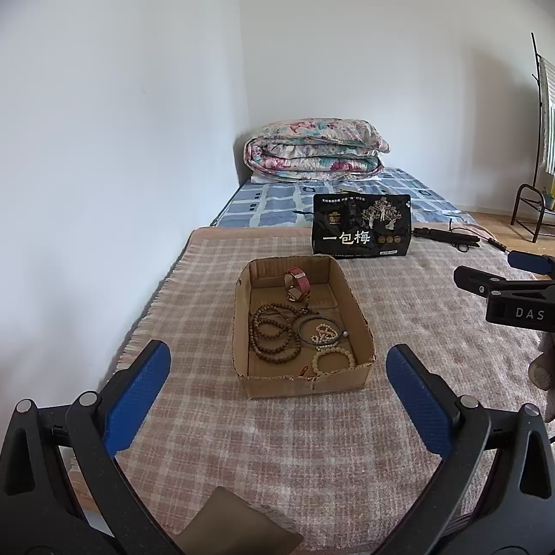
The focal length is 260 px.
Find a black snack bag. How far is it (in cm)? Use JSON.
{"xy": [362, 226], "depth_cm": 56.7}
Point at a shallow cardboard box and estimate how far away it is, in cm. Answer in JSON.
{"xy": [360, 314], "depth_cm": 35.3}
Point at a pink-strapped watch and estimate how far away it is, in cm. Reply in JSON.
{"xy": [298, 283], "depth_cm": 43.6}
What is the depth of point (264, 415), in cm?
29.6
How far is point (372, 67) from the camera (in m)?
1.265
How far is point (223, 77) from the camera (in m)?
0.941
